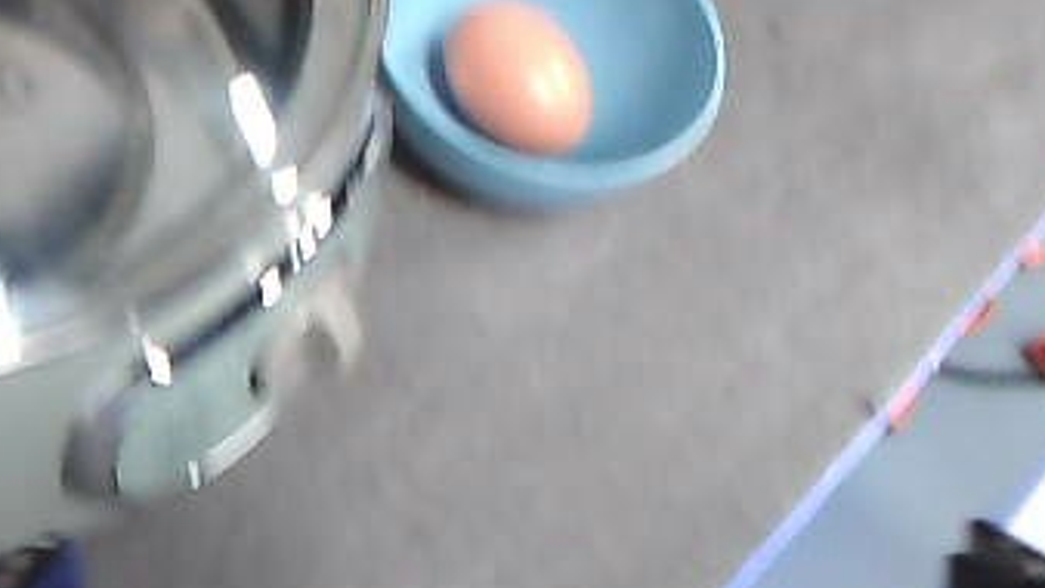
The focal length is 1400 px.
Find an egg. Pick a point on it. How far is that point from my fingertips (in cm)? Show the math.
Where the fingertips would meet: at (516, 573), depth ≈ 13.3 cm
Egg: at (517, 78), depth ≈ 45.5 cm
Forward = object depth - fingertip depth = 45.5 - 13.3 = 32.2 cm
Right of the fingertips ≈ 0.0 cm
Down from the fingertips ≈ -9.6 cm
Total distance = √(forward² + right² + down²) = √(32.2² + 0.0² + (-9.6)²) = 33.6 cm
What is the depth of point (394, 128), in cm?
47.6
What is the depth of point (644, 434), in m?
0.450
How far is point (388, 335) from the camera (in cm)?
44.4
